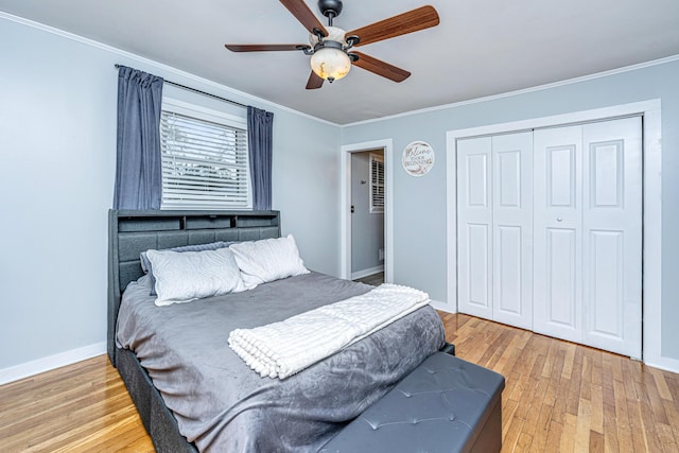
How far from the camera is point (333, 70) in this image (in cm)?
161

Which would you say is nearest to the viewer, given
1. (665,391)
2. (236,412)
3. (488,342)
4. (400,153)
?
(236,412)

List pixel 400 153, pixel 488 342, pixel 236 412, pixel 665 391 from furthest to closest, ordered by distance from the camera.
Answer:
1. pixel 400 153
2. pixel 488 342
3. pixel 665 391
4. pixel 236 412

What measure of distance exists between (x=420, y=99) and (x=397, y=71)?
152 centimetres

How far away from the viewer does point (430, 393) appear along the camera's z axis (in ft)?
4.50

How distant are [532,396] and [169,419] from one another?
7.05 ft

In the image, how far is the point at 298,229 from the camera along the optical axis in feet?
12.9

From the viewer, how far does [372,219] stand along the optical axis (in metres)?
5.61

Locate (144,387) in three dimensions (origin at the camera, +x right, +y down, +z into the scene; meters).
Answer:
(-1.05, 0.87, 1.63)

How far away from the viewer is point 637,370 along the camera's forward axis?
2.34 meters

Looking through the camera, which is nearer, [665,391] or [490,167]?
[665,391]

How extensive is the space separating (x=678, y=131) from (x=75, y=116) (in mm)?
4589

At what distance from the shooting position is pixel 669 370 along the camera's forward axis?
2.34 metres

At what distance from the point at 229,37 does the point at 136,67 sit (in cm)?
95

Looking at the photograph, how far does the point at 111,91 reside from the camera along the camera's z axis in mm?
2398

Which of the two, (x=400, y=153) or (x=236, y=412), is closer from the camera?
(x=236, y=412)

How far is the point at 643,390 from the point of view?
207cm

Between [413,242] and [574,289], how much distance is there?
1.67 metres

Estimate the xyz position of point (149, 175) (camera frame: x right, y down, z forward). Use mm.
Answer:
(-1569, -420, 2492)

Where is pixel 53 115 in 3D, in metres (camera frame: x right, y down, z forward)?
(-2.06, -0.80, 2.18)

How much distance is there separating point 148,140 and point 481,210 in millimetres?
3309

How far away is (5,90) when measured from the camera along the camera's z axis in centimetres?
200

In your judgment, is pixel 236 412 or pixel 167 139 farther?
pixel 167 139
